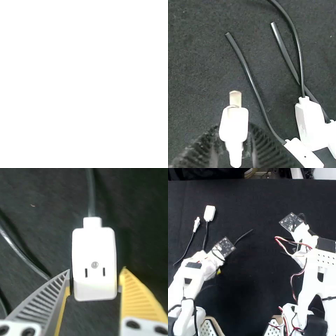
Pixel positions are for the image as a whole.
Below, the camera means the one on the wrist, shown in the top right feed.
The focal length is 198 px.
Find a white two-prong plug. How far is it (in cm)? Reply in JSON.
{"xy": [234, 120], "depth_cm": 12.2}
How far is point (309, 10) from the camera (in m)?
0.19
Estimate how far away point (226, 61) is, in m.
0.19
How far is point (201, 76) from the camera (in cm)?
18.8
